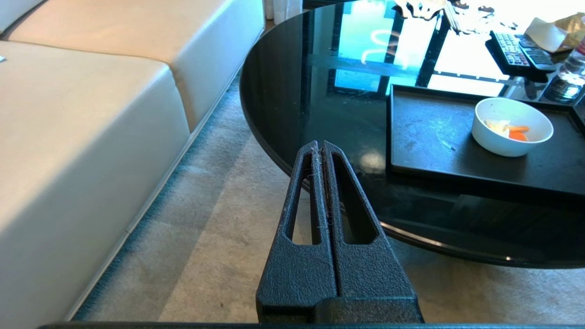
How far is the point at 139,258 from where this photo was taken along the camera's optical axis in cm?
86.7

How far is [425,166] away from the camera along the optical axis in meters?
0.495

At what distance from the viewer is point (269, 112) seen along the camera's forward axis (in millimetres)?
604

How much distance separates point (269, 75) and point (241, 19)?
737mm

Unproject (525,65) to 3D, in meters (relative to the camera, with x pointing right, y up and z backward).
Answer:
(0.558, 0.237, -0.722)

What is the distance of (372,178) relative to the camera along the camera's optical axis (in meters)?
0.484

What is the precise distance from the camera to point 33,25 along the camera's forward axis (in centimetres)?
96.2

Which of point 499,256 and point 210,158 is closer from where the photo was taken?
point 499,256

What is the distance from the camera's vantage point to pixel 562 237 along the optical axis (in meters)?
0.412

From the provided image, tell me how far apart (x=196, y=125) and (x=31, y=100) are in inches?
17.79

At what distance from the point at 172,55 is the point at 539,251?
0.906 meters

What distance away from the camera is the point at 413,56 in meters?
0.775

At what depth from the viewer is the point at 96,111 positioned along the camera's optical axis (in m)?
0.651

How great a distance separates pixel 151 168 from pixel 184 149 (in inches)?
7.48

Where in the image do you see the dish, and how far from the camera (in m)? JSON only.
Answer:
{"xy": [513, 126], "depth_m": 0.551}

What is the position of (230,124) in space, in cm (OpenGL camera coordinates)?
(-26.1, 16.7, -127.4)

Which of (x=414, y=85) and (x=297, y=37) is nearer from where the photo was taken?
(x=414, y=85)

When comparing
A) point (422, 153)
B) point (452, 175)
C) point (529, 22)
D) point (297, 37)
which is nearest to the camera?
point (452, 175)
